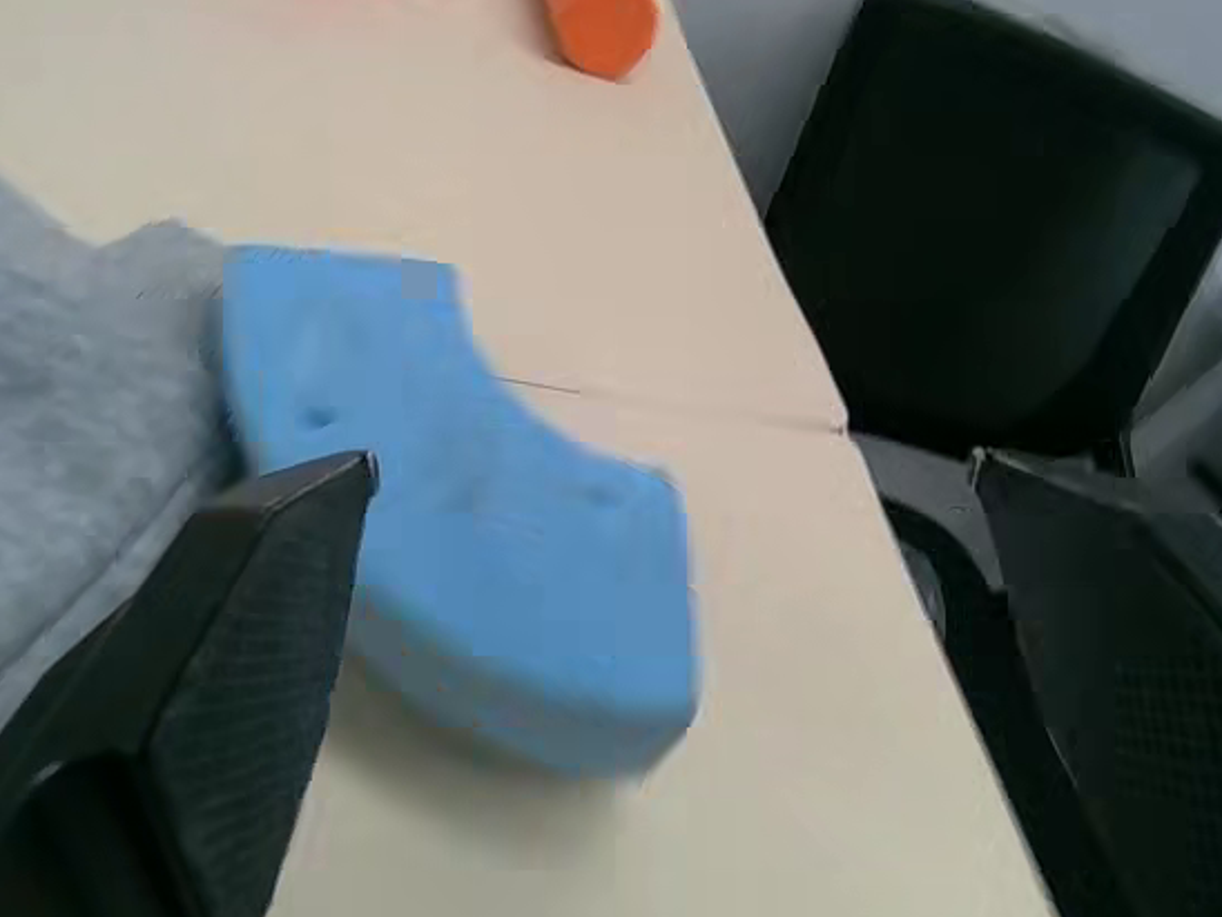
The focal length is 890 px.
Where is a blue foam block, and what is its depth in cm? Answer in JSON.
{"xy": [522, 563], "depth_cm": 16.0}
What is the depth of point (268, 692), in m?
0.07
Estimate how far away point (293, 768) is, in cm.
7.8
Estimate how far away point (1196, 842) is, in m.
0.06
